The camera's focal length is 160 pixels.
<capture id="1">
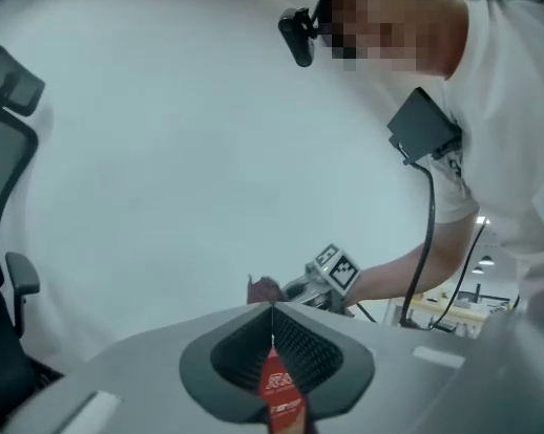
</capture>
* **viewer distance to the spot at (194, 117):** 508 millimetres.
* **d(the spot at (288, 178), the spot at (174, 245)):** 487 millimetres.
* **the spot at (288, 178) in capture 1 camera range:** 649 millimetres.
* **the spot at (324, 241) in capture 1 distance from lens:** 698 millimetres.
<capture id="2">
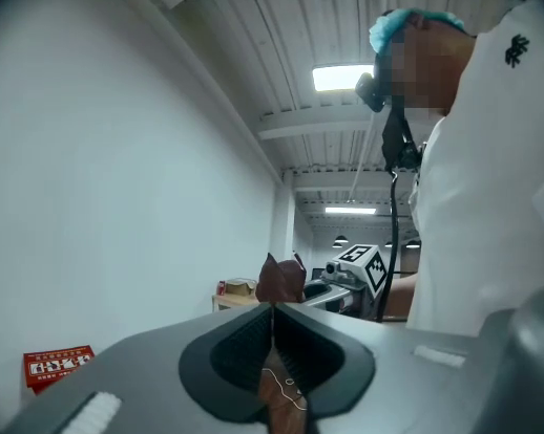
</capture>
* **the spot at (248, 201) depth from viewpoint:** 1684 millimetres.
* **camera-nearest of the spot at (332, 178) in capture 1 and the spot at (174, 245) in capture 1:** The spot at (174, 245) in capture 1.
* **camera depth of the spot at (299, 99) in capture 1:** 724 millimetres.
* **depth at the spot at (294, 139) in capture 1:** 683 millimetres.
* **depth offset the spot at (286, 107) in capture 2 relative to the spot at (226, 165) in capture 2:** 280 millimetres.
